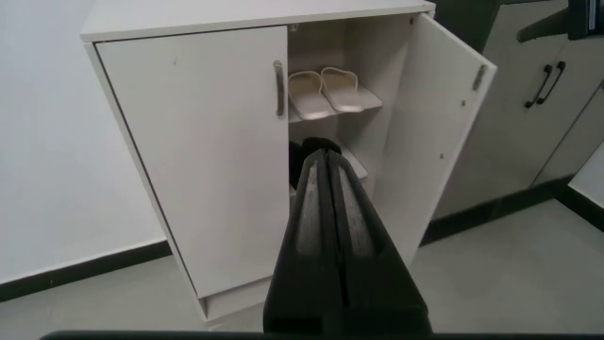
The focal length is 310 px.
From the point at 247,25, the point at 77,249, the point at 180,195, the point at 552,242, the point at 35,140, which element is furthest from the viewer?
the point at 552,242

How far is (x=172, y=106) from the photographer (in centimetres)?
40.0

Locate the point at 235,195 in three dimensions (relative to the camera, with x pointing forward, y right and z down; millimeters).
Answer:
(539, -112, 36)

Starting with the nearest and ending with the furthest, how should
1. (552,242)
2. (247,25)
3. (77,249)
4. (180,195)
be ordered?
(247,25) < (180,195) < (77,249) < (552,242)

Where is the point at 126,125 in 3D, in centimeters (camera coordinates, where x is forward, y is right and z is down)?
(39.0, -21.9, -6.2)

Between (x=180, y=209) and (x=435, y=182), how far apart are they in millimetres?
455

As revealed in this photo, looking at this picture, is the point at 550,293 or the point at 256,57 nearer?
the point at 256,57

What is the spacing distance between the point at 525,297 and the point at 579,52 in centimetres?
66.2

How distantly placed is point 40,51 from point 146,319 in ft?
2.13

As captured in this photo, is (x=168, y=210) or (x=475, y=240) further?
(x=475, y=240)

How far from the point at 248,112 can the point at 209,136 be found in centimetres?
6.7

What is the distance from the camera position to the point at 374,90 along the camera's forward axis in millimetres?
652

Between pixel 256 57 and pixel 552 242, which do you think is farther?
pixel 552 242

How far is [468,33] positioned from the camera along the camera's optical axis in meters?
0.57

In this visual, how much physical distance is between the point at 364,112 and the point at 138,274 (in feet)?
2.53

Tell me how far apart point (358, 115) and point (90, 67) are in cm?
55.9

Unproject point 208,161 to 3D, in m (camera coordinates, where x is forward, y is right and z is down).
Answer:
(0.473, -0.140, -0.020)

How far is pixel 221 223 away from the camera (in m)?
0.57

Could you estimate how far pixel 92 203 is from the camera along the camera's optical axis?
75.0 centimetres

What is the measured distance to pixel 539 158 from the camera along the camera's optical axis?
893 millimetres

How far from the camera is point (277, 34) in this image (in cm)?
39.6

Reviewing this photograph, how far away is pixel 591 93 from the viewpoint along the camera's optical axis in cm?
78.3

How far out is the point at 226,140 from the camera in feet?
1.52
